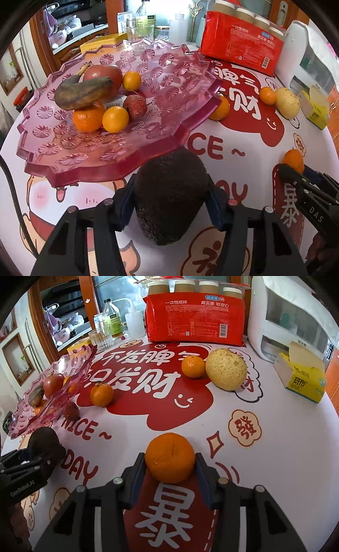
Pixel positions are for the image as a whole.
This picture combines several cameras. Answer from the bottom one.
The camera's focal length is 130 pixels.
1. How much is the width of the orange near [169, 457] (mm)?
42mm.
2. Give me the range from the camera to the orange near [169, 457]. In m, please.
0.099m.
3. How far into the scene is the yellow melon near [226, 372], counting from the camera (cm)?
15.5cm.
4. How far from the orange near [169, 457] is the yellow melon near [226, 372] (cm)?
13.5cm.
